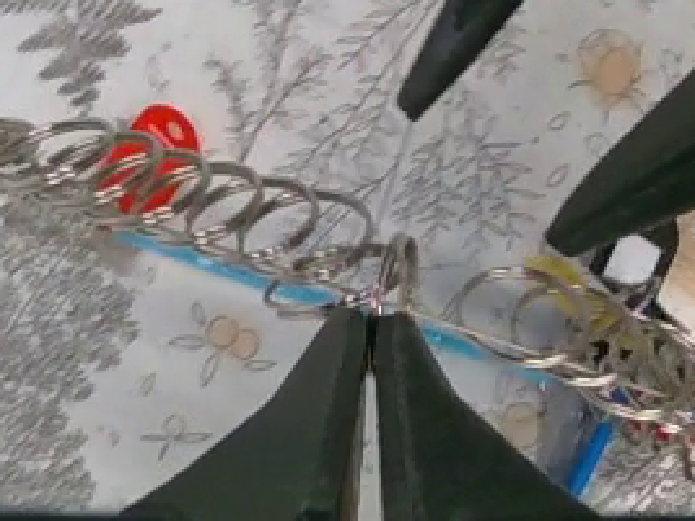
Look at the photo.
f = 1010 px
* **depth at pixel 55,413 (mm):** 311
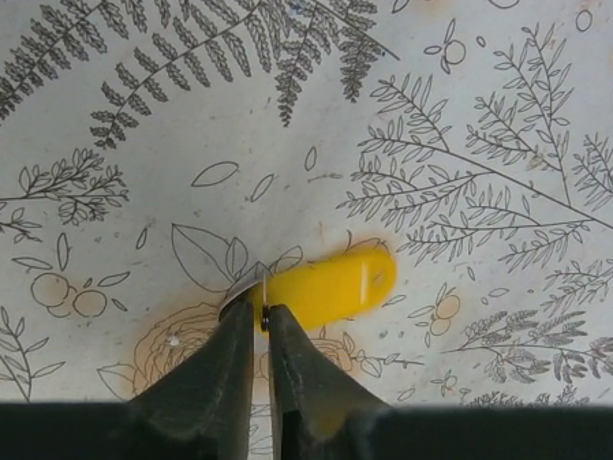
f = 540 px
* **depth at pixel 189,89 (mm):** 121
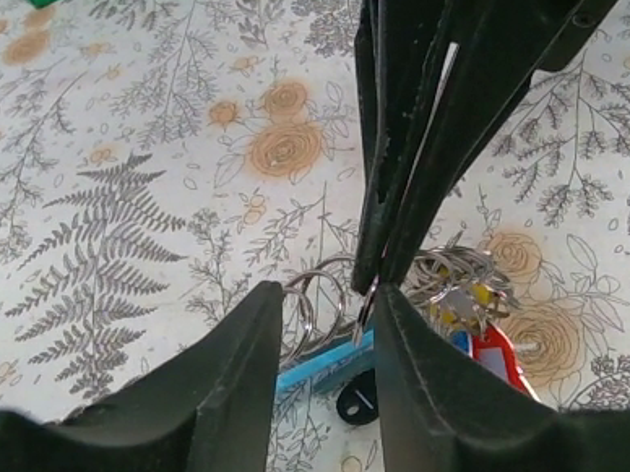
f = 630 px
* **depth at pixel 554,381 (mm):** 246
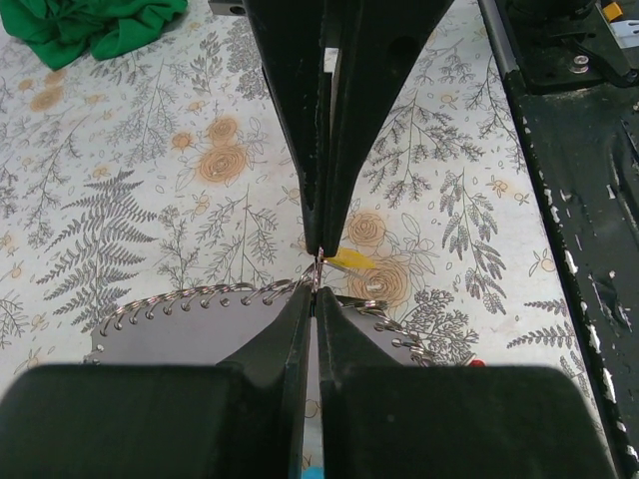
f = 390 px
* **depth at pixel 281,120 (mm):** 105
